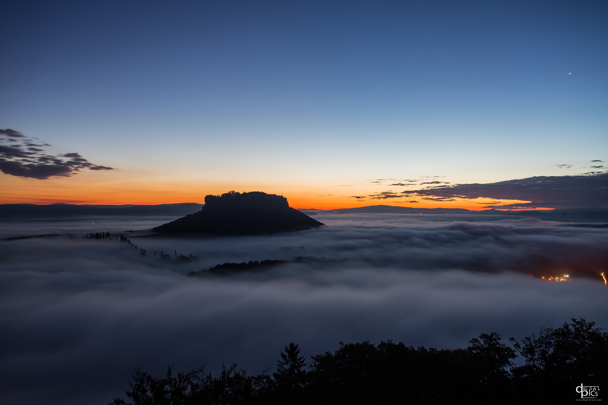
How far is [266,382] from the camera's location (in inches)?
1391

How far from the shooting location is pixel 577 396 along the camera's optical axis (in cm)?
2475

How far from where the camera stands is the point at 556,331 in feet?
103

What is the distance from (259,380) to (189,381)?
857 cm

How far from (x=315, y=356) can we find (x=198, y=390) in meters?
18.5

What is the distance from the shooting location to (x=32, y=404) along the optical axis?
7681 centimetres

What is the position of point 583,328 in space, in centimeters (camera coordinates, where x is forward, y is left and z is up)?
(3019, -3319, -1498)

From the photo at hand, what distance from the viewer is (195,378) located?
97.8ft

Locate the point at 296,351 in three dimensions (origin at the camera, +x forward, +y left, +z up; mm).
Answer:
(59719, 1741, -34993)

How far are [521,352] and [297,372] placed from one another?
3314cm

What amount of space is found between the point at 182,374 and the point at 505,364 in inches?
1509

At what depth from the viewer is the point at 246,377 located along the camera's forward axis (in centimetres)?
3409

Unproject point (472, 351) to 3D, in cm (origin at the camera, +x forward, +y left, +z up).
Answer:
(3625, -2403, -2130)

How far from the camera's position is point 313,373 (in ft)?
120

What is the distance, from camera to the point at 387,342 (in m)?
41.3

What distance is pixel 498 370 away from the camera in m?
32.5
